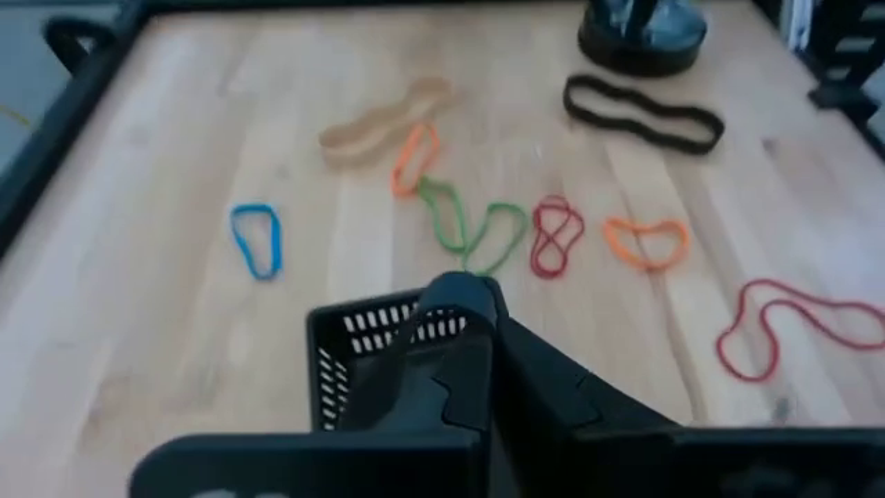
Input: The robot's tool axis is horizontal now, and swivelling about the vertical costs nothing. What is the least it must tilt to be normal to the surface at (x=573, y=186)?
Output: About 90 deg
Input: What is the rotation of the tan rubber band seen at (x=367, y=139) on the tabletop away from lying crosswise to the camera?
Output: About 43 deg
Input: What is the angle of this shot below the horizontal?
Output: About 56 deg
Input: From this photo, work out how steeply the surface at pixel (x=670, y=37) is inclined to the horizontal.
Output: About 2 deg
